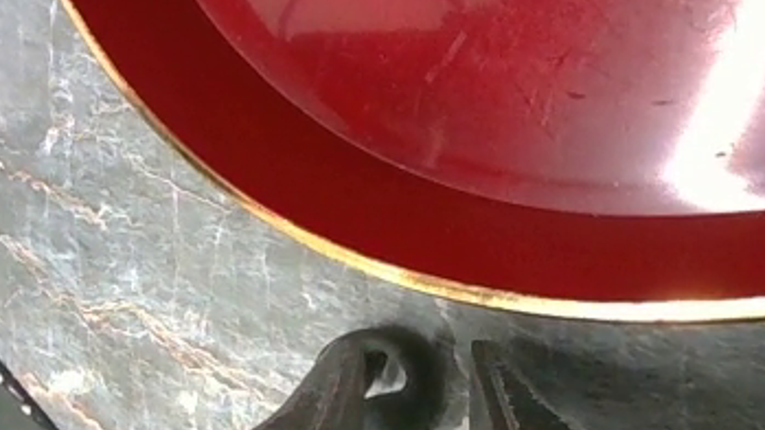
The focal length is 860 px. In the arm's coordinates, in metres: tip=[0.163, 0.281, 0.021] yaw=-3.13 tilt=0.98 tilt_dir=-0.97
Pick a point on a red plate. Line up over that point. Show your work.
Red plate: at (612, 14)
Going straight down, the gripper lands at: (458, 349)
Offset right in the image ~ 0.034 m
Offset up in the image ~ 0.057 m
Image right, in the arm's axes = (cos(yaw), sin(yaw)) = (cos(-3.13), sin(-3.13)) = (-1.000, -0.012)
Image up, in the arm's axes = (-sin(yaw), cos(yaw)) = (0.012, -1.000)
Move = offset right * image right + offset up * image up = 0.034 * (-1.000, -0.012) + 0.057 * (0.012, -1.000) = (-0.033, -0.057) m
Goal = tip + move = (0.163, 0.281) + (-0.033, -0.057) = (0.130, 0.224) m
Distance to move = sqrt((-0.033)**2 + (-0.057)**2) = 0.066 m
Lined up to begin with (within 0.02 m)? 0.066 >= 0.02, so no
